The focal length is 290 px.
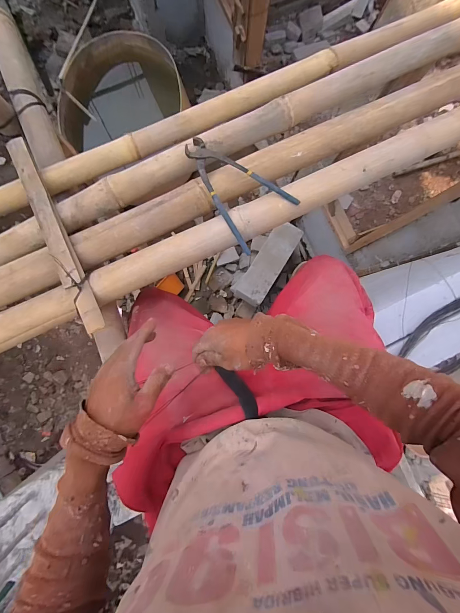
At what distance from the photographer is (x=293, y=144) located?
535 millimetres

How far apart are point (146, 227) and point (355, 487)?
487 millimetres

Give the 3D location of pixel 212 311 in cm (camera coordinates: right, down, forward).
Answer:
(-16.0, 4.8, 265.2)

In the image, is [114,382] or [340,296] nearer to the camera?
[114,382]

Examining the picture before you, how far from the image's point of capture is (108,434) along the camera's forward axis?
0.291 m

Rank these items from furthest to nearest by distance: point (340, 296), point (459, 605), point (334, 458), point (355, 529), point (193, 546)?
point (340, 296), point (334, 458), point (193, 546), point (355, 529), point (459, 605)

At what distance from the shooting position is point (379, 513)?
224mm

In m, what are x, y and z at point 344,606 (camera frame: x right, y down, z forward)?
(0.064, 0.167, 0.161)

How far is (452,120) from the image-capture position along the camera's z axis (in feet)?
1.684

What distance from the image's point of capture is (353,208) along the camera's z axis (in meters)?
2.620

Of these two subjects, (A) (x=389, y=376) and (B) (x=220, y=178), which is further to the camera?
(B) (x=220, y=178)

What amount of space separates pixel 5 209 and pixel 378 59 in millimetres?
742

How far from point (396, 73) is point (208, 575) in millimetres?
792

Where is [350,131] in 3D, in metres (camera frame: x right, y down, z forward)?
(0.228, -0.331, 0.547)

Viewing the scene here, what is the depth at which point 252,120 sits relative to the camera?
52.9 centimetres

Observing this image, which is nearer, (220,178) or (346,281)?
(220,178)

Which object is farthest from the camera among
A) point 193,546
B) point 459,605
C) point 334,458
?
point 334,458

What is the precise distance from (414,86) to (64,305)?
77.8cm

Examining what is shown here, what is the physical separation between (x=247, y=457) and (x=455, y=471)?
0.698 feet

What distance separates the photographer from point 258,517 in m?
0.256

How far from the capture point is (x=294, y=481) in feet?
0.897

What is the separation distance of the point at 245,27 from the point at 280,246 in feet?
4.547

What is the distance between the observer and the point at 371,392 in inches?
12.09
